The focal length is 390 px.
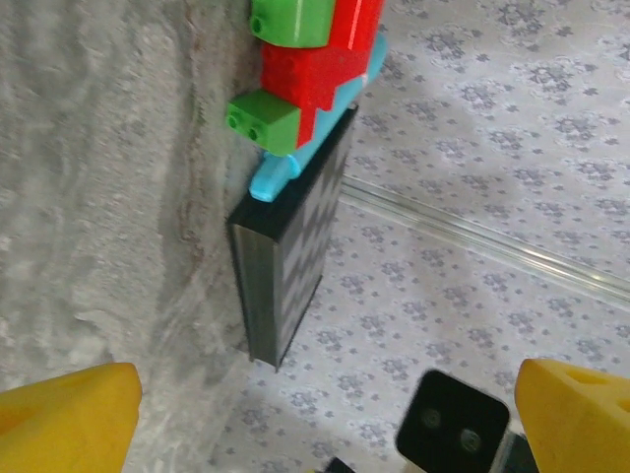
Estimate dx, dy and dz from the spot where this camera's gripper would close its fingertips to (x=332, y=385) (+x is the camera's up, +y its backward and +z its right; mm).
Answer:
(-206, -528, 29)

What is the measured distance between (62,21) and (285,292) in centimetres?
30.8

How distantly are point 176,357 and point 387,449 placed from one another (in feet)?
1.41

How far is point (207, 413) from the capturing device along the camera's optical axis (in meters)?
0.45

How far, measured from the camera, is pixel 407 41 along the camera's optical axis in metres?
0.46

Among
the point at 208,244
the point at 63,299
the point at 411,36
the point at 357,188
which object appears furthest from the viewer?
the point at 357,188

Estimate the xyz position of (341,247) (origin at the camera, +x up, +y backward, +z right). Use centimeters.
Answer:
(-2.1, -71.8, 5.2)

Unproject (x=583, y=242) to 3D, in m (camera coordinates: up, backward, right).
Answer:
(-0.011, -0.651, 0.461)

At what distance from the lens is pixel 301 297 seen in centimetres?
52.1

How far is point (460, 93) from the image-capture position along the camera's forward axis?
49.5cm

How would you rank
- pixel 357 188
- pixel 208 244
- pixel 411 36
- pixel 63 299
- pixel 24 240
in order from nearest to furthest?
pixel 24 240
pixel 63 299
pixel 208 244
pixel 411 36
pixel 357 188

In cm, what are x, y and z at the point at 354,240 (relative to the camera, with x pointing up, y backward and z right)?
(-0.8, -72.6, 7.9)

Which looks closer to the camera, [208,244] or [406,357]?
[208,244]

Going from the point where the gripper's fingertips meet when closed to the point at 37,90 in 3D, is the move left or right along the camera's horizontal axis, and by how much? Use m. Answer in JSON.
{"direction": "left", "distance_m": 0.088}

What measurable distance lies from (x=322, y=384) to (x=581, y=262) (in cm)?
52.1

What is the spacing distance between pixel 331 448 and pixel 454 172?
474 mm

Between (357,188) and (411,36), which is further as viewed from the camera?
(357,188)

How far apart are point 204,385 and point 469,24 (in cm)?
47.8

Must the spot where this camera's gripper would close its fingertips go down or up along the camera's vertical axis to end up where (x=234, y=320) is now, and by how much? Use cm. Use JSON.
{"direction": "down", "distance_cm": 5.5}

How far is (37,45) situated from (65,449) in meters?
0.11

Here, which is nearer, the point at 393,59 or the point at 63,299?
the point at 63,299

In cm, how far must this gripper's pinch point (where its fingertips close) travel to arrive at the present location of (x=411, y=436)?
8.9

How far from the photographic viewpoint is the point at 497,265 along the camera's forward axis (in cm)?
72.7

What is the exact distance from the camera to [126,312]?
0.692ft

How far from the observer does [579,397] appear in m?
0.07

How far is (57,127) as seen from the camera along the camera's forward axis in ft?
0.43

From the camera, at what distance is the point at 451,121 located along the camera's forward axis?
1.768ft
